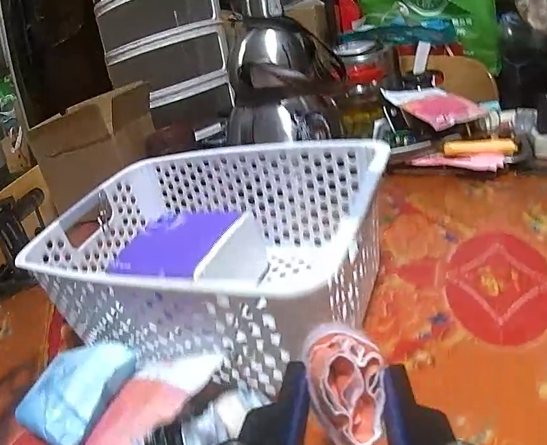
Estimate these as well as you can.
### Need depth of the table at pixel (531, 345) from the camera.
24.9 cm

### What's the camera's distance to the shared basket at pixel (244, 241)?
35.3 cm

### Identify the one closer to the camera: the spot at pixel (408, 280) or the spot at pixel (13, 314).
the spot at pixel (408, 280)

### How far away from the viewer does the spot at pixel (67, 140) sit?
58.3 cm

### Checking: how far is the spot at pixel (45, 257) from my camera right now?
34.1 cm

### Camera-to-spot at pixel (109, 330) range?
28.9 cm

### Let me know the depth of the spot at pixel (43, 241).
33.8 cm

